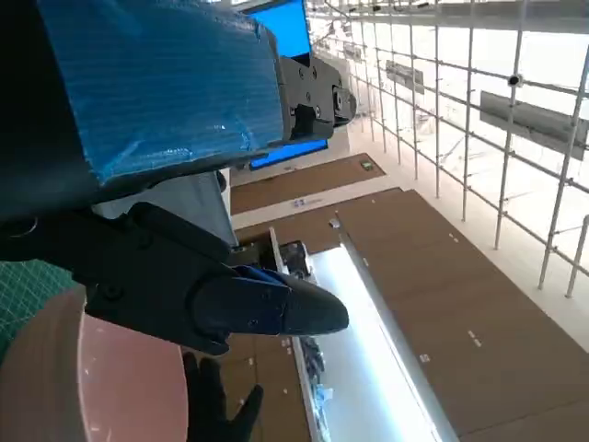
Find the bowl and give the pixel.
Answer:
[100,388]

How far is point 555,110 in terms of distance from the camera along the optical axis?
8.752 feet

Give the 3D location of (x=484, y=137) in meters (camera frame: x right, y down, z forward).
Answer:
(1.846, -0.827, 3.461)

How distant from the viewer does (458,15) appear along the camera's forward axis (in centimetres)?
336.2

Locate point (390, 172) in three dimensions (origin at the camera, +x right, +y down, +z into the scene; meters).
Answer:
(1.260, -0.655, 4.673)

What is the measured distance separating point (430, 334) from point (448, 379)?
0.34m

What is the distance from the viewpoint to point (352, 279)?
3.26 metres

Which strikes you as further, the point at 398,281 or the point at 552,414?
the point at 398,281

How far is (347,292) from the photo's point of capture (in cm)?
314.9

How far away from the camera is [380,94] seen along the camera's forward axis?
16.271 ft

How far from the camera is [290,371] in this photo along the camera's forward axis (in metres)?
2.46

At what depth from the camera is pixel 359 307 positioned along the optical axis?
2991 mm

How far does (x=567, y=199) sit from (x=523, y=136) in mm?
621

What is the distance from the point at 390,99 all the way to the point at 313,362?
3.73 m

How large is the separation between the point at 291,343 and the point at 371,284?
0.87m

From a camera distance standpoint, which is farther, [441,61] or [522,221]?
[441,61]

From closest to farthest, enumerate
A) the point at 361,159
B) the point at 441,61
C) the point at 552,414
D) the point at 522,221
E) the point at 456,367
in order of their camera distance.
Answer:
the point at 552,414 < the point at 456,367 < the point at 522,221 < the point at 441,61 < the point at 361,159

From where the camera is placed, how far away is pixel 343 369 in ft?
8.44
